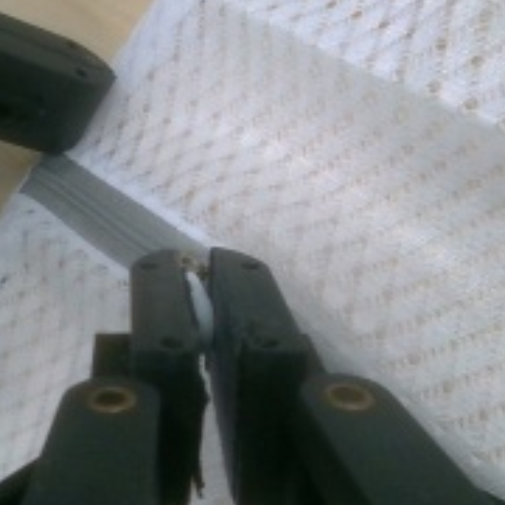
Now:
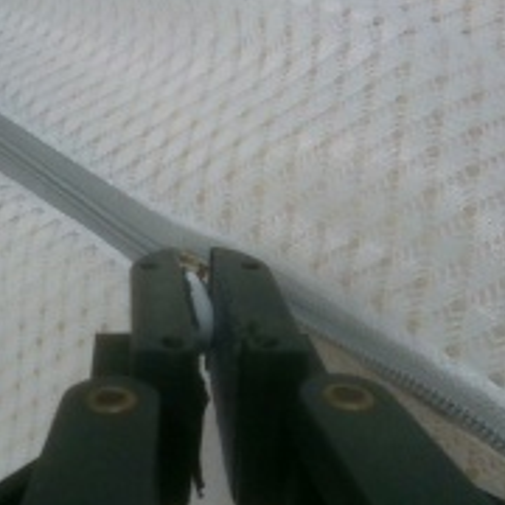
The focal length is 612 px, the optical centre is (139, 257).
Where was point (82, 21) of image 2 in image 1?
[339, 144]
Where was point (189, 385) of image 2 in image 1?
on the gripper
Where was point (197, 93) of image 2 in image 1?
out of view
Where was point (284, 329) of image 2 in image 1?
on the gripper
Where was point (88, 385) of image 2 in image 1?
on the gripper
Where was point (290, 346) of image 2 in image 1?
on the gripper
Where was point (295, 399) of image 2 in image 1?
on the gripper
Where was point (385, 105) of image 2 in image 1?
out of view
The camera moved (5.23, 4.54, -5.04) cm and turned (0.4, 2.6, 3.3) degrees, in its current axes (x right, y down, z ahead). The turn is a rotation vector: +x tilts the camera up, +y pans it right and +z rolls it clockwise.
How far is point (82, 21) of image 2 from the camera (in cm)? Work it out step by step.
Match in image 1: (339, 144)
Lens distortion: small
With the camera's turn undone = (339, 144) rotated by (-0.4, -2.6, -3.3) degrees = (302, 140)
Disparity in x = 302 - 82 = 220 px
Pixels from centre = 302 - 139 = 163 px
Depth = (focal length · move right - pixels from centre · move ahead) / disparity = (612 · 5.23 - 163 · (-5.04)) / 220 = (3200.76 - (-821.52)) / 220 = 4022.28 / 220 = 18.3 cm
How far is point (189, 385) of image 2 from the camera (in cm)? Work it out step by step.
Match in image 1: it moves with the camera, so can't triangulate
Depth ≈ 7.7 cm
